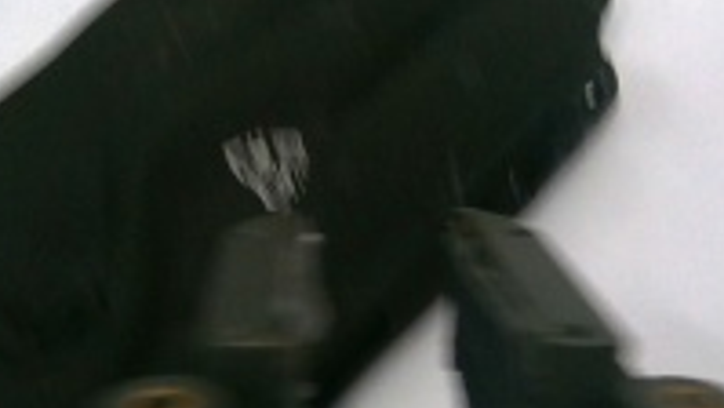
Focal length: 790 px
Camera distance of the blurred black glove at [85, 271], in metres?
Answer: 0.164 m
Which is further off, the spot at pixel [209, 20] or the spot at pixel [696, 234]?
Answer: The spot at pixel [209, 20]
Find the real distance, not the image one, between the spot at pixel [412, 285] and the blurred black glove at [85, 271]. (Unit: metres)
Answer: 0.069 m
